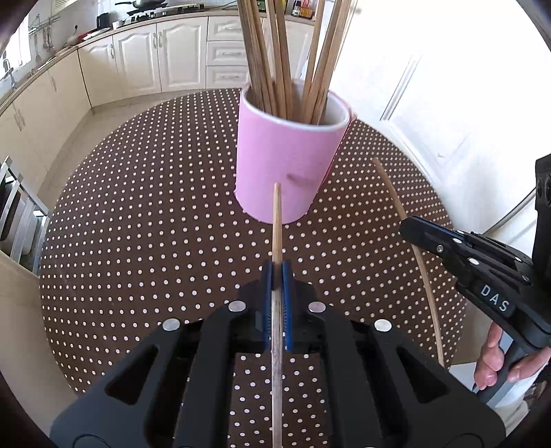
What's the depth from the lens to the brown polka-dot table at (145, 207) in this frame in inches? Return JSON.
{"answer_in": 7.1}

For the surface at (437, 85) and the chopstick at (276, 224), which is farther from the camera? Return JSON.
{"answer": "surface at (437, 85)"}

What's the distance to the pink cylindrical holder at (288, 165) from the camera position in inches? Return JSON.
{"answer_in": 5.6}

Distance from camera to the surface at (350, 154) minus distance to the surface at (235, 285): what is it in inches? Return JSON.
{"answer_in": 4.6}

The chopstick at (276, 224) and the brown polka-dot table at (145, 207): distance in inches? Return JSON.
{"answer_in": 5.4}

